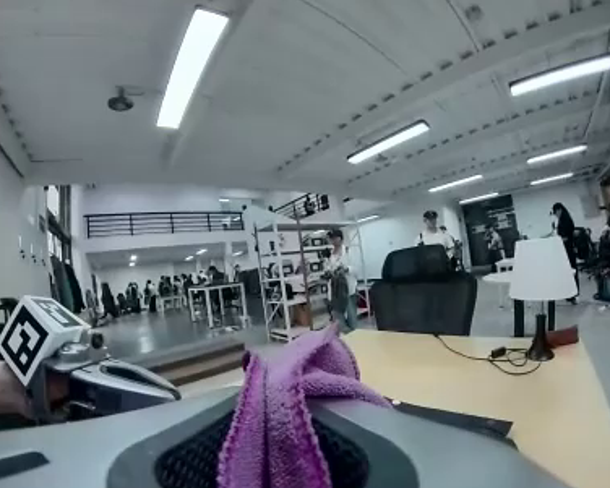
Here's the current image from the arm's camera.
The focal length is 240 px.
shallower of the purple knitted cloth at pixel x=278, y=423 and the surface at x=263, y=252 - the purple knitted cloth at pixel x=278, y=423
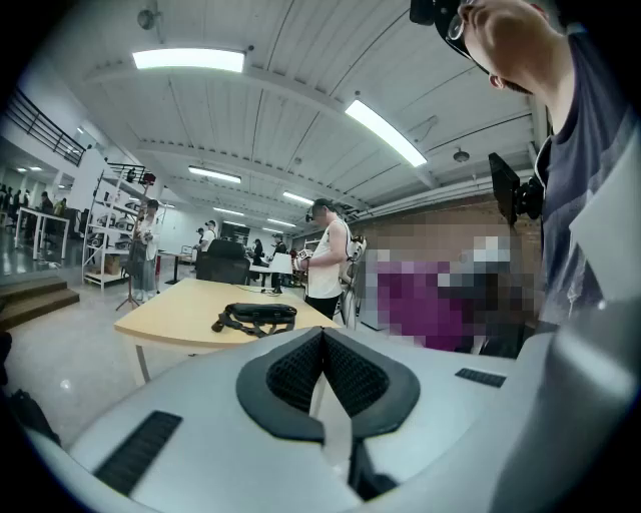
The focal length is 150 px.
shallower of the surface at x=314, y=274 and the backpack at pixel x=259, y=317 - the backpack at pixel x=259, y=317
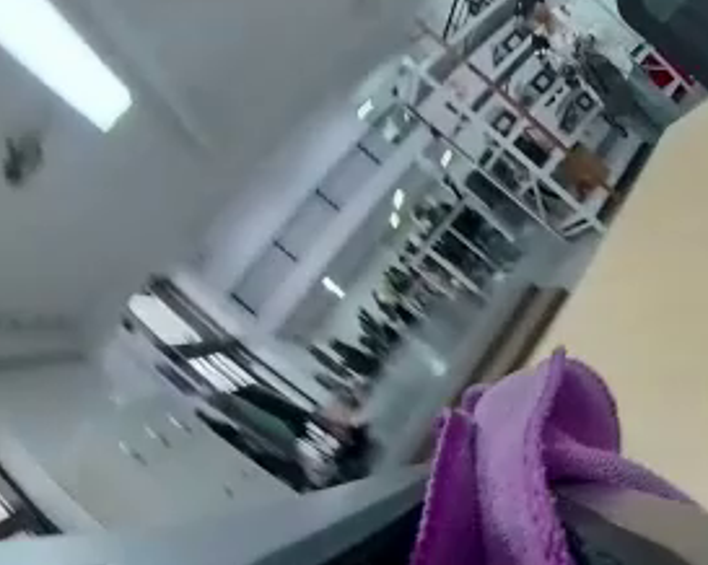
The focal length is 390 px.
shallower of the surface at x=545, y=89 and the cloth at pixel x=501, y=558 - the cloth at pixel x=501, y=558
